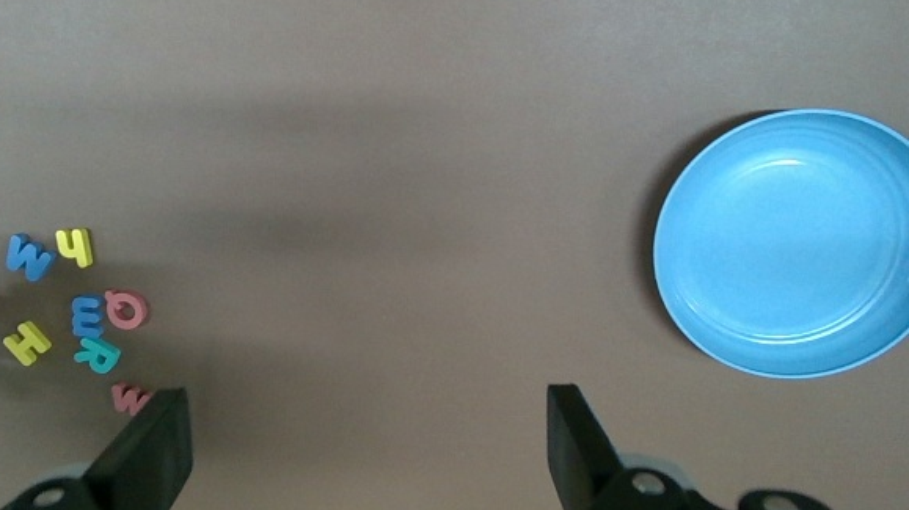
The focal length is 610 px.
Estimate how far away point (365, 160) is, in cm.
47.2
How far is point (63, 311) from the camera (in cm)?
52.5
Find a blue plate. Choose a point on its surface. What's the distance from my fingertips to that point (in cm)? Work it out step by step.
Where the fingertips would meet: pixel (369, 394), depth ≈ 16.4 cm
Blue plate: pixel (781, 237), depth ≈ 44.0 cm
Forward = object depth − fingertip depth = 44.0 − 16.4 = 27.6 cm
Right of the fingertips ≈ 28.2 cm
Down from the fingertips ≈ -1.3 cm
Total distance = √(forward² + right² + down²) = √(27.6² + 28.2² + (-1.3)²) = 39.5 cm
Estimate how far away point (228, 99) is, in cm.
47.5
